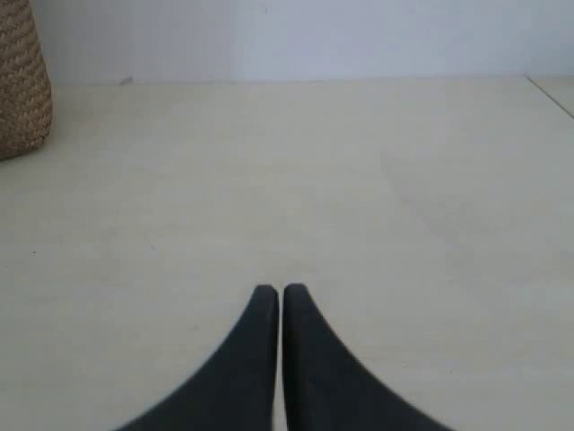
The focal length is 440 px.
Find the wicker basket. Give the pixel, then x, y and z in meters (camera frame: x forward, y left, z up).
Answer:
(19, 85), at (0.465, 0.277, 0.115)

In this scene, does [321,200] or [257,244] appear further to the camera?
[321,200]

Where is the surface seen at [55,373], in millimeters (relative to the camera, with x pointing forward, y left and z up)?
(276, 142, -109)

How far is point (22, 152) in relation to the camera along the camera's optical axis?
491mm

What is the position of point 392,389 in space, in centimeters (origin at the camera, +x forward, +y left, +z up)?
(26.0, -6.2, -11.2)

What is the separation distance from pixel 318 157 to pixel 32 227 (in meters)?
0.279

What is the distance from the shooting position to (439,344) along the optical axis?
0.928 feet

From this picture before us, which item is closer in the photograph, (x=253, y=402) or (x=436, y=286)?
(x=253, y=402)

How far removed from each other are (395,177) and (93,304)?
289 mm

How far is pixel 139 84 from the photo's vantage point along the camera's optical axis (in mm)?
653

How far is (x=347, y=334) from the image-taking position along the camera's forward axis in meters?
0.291

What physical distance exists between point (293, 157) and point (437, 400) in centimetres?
28.2

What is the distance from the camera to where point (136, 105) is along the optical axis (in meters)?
0.596

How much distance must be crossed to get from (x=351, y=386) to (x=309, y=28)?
58.9 centimetres

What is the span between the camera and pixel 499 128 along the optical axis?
508 millimetres

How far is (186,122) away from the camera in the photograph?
550mm

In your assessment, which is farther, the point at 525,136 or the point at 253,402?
the point at 525,136

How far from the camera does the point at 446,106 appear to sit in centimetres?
56.1
